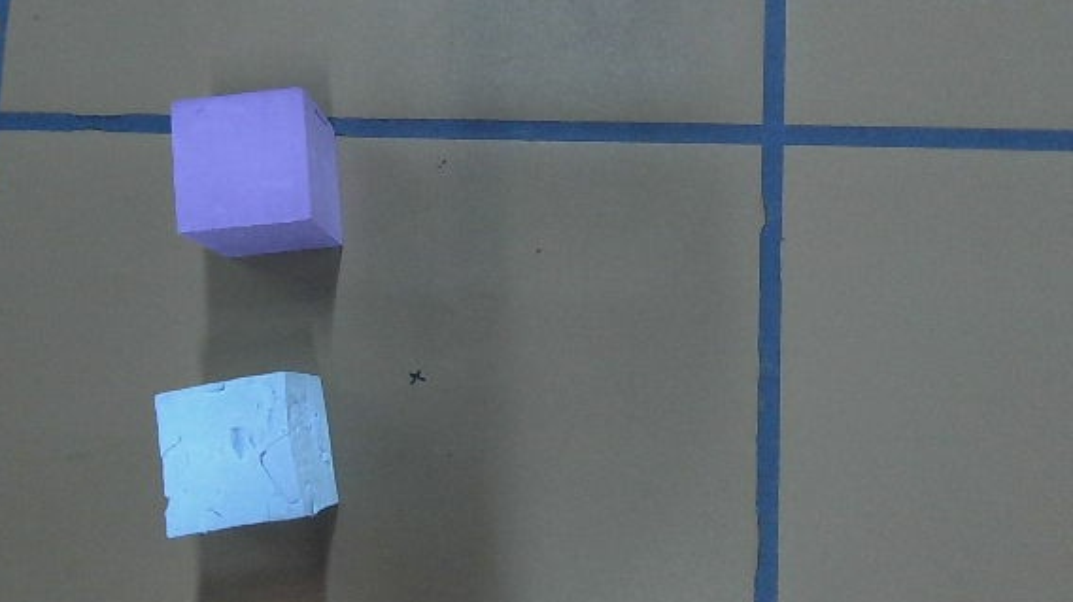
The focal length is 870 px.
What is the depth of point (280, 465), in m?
0.364
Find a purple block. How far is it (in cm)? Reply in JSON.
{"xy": [255, 153], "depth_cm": 37.8}
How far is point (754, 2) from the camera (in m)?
0.429
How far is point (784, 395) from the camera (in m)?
0.407
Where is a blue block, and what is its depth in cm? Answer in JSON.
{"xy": [244, 444], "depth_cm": 36.7}
